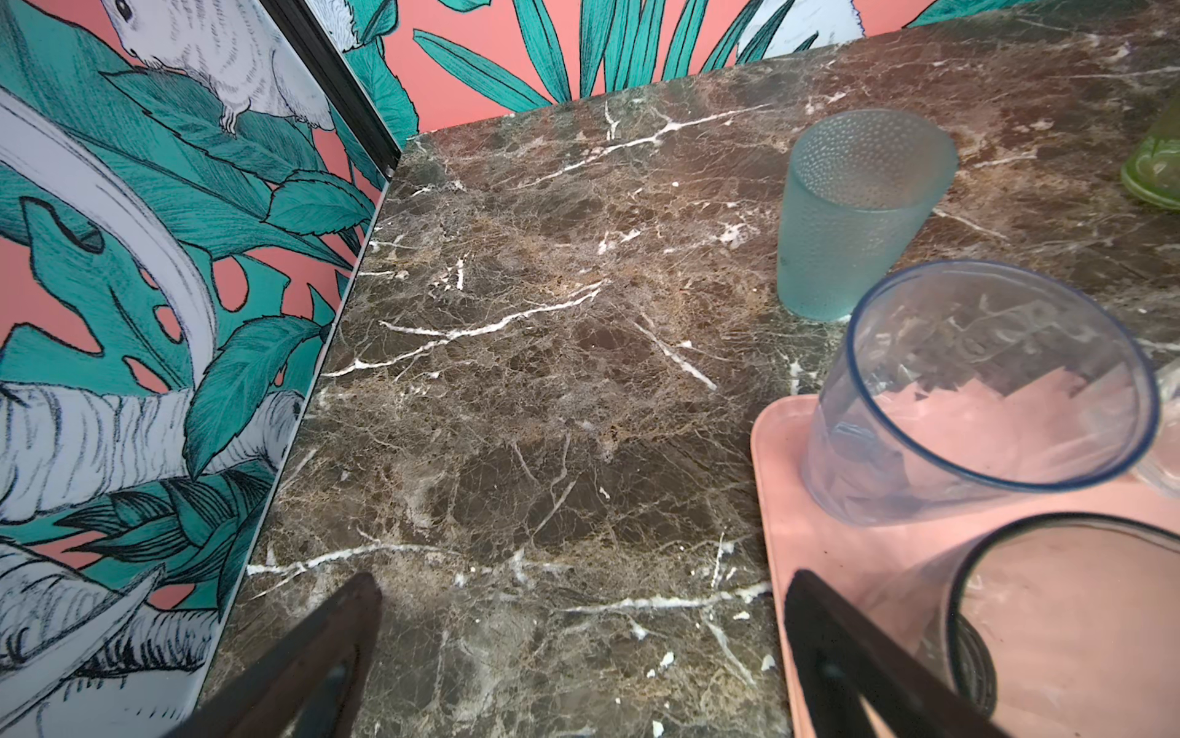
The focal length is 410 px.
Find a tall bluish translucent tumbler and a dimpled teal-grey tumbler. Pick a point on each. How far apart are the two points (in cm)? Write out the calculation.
Tall bluish translucent tumbler: pixel (989, 395), depth ≈ 17.9 cm
Dimpled teal-grey tumbler: pixel (874, 162), depth ≈ 23.1 cm
Gap in the image plane ≈ 11.7 cm
Depth gap = 23.1 - 17.9 = 5.2 cm
Total distance = √(gap in the image plane² + depth gap²) = √(11.7² + 5.2²) = 12.8 cm
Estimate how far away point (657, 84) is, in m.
0.498
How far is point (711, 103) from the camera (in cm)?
45.9
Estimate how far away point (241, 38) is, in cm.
41.8
